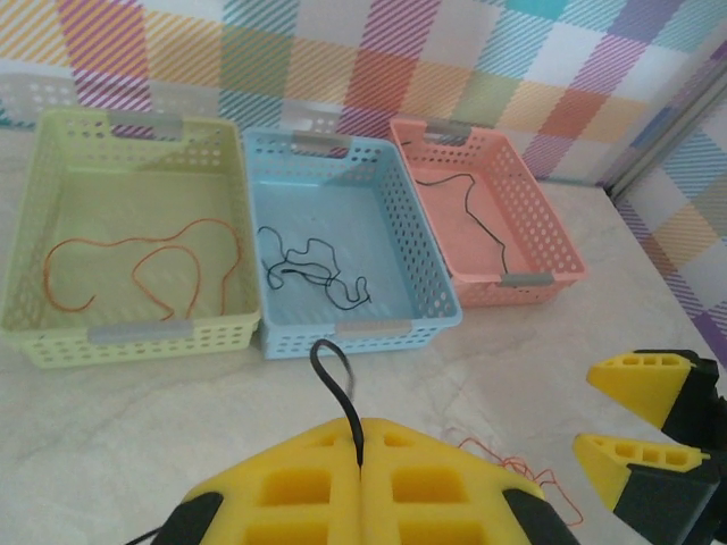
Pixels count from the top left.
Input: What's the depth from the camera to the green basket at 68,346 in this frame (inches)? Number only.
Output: 14.8
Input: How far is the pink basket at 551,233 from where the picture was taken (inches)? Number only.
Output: 24.8
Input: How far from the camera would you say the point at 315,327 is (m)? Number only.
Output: 0.411
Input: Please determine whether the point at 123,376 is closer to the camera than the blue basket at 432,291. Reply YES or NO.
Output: YES
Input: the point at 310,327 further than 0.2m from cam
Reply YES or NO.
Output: YES
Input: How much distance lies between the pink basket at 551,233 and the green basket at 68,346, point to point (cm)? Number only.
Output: 59.1
